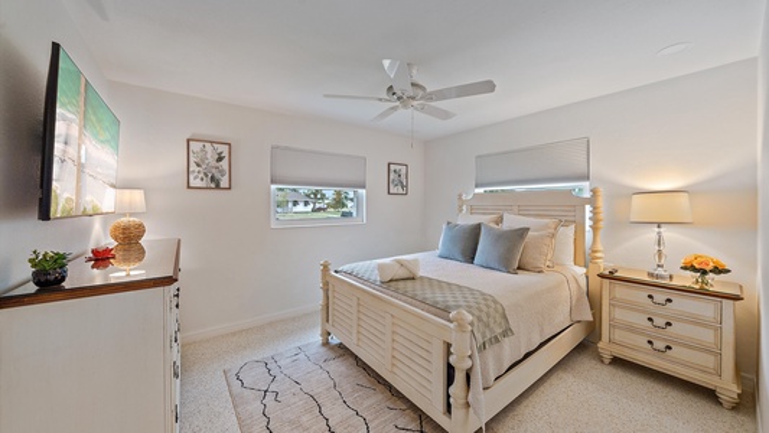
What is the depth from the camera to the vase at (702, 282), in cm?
203.7
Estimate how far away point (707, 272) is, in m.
2.018
